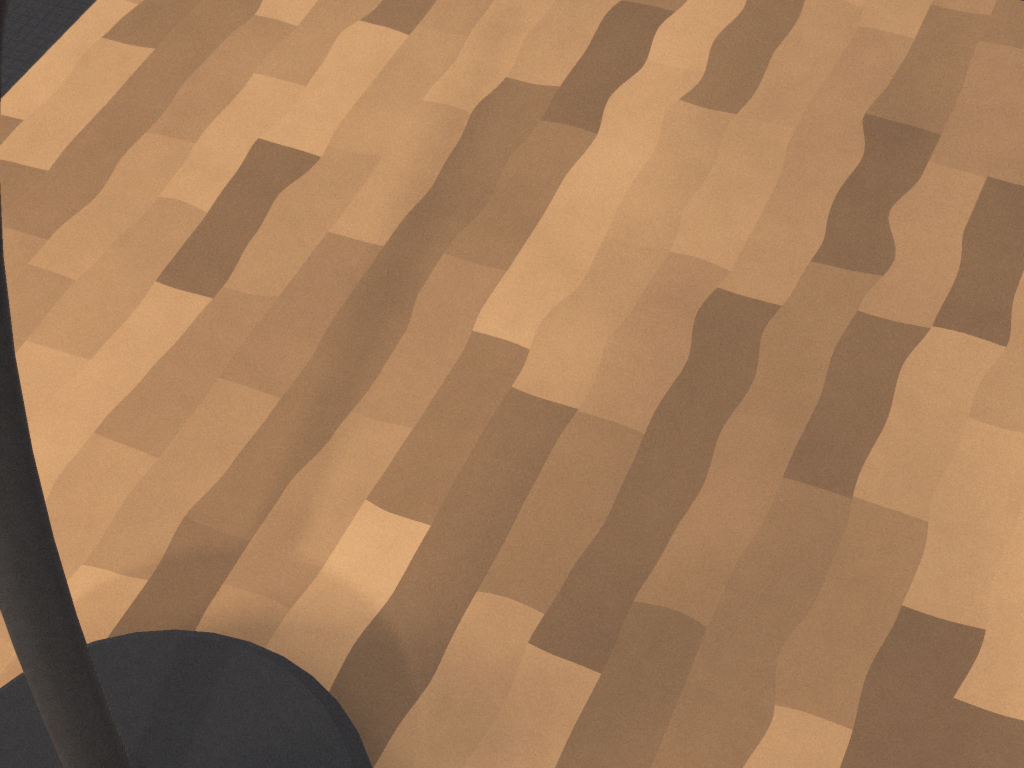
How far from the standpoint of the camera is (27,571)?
0.361 meters

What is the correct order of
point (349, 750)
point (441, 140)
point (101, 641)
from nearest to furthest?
point (349, 750) → point (101, 641) → point (441, 140)

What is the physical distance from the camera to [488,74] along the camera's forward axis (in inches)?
27.21

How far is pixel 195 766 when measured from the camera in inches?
18.65

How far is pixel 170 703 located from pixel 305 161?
0.248 m

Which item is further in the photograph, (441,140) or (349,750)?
(441,140)

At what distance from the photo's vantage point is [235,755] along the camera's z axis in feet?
1.559

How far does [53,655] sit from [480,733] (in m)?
0.148

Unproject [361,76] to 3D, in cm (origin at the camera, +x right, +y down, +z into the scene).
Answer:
(-6.0, -12.2, 69.5)

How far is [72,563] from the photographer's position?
544 millimetres

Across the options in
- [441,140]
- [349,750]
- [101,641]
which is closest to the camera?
[349,750]

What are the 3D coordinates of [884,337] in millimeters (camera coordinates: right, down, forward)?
(124, -16, 585)

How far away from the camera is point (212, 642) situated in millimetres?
500

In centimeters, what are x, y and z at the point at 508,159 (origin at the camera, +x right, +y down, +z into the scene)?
(-0.1, -8.4, 65.7)

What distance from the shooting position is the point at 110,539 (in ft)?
1.803

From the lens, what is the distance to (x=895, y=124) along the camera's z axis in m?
0.656

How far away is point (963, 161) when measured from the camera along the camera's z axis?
0.640 m

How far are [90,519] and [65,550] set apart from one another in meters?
0.013

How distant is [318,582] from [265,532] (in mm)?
27

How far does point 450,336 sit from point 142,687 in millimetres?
169

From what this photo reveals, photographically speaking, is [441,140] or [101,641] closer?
[101,641]
